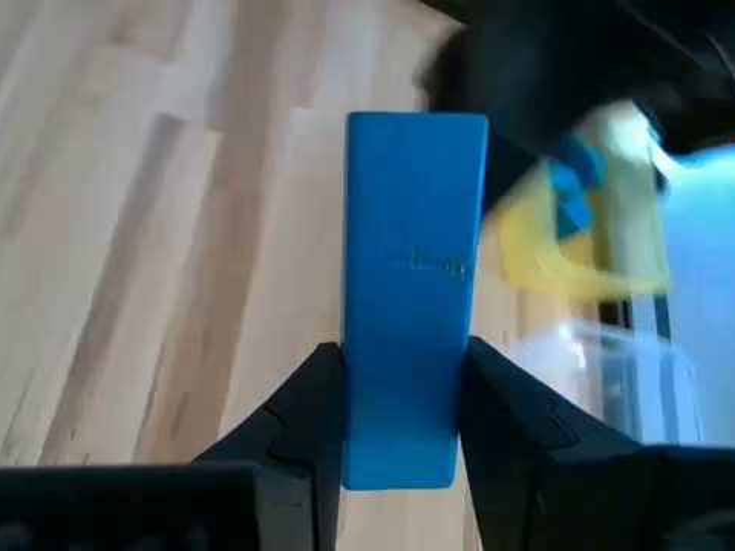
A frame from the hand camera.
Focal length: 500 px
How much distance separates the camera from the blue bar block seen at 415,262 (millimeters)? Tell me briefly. 90 mm or so.
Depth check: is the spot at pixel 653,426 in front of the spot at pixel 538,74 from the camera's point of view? No
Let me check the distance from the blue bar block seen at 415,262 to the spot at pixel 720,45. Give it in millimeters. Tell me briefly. roughly 119 mm
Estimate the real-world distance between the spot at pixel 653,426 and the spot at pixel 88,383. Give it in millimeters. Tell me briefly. Roughly 435 mm in a straight line.
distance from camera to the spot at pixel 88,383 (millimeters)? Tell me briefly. Approximately 268 mm.
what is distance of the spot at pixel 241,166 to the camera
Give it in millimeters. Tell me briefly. Its depth is about 348 mm.
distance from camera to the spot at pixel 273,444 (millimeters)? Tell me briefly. Its depth is about 63 mm.
